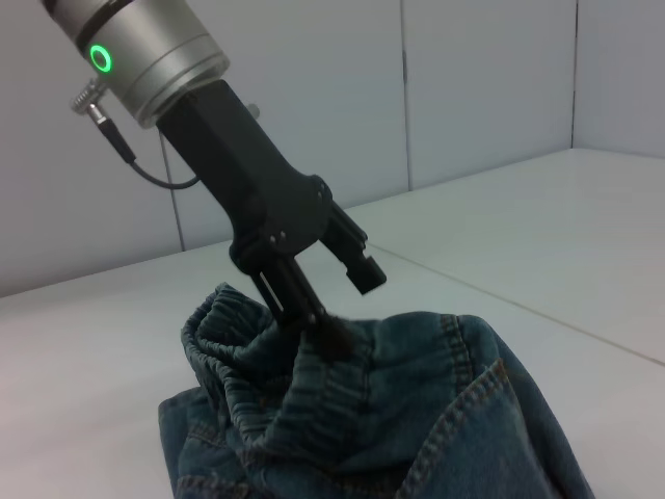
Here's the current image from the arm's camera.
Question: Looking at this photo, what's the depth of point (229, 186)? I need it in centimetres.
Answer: 34.0 centimetres.

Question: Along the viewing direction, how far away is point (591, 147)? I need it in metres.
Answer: 1.166 metres.

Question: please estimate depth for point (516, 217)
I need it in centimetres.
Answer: 85.6 centimetres.

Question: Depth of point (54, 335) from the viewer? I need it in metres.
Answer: 0.645 metres.

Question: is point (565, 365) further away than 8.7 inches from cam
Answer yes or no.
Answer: Yes.

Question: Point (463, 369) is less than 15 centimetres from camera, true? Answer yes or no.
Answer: No.

